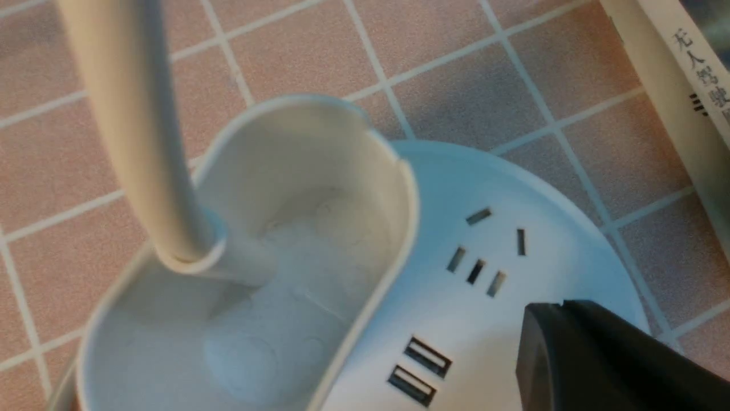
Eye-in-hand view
Prompt: Which one's further back, the point at <712, 91> or the point at <173, 375>?
Response: That's the point at <712, 91>.

Prompt: Which one's further back, the point at <61, 153> or the oval cup at <285, 257>?
Response: That's the point at <61, 153>.

Prompt: Which one's further back, the point at <563, 55> or the point at <568, 390>?
Response: That's the point at <563, 55>.

Prompt: Which one's further back, the point at <351, 226> or the point at <281, 90>?
Response: That's the point at <281, 90>.

Prompt: Roughly how far is the point at <712, 91> from the oval cup at <285, 257> in the actual scene? (in millimetres) No need to be exact.
Response: approx 135 millimetres

